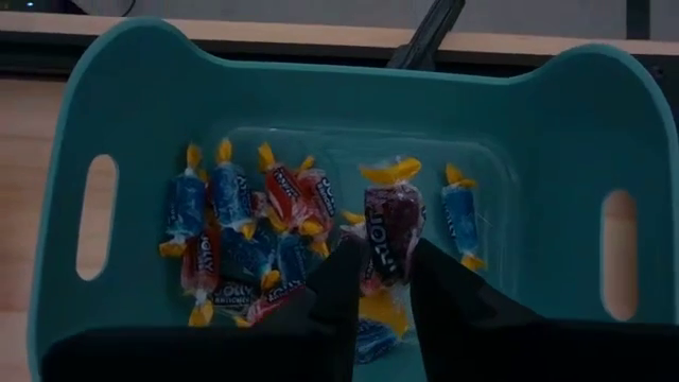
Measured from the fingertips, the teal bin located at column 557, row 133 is 10.3 cm away.
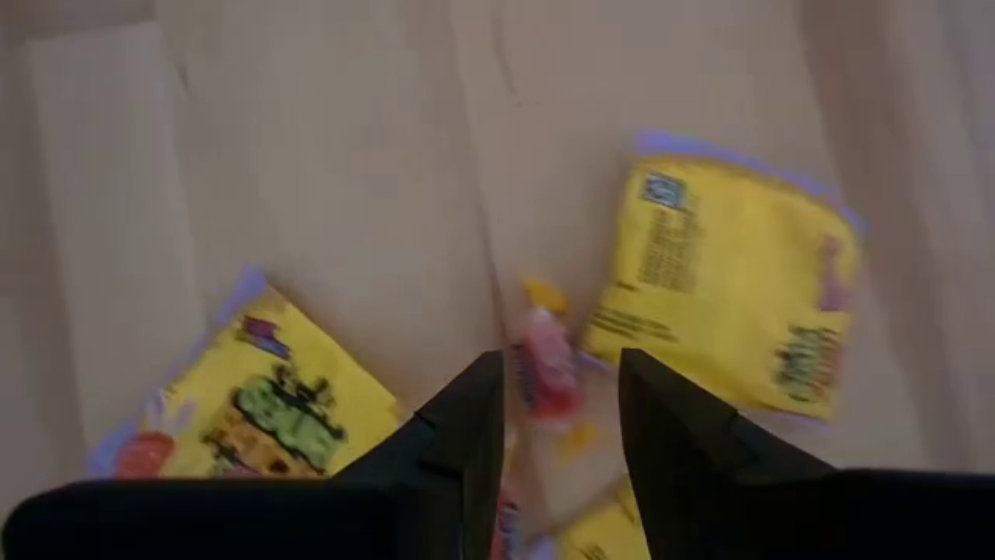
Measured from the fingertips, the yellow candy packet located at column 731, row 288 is 6.9 cm away.
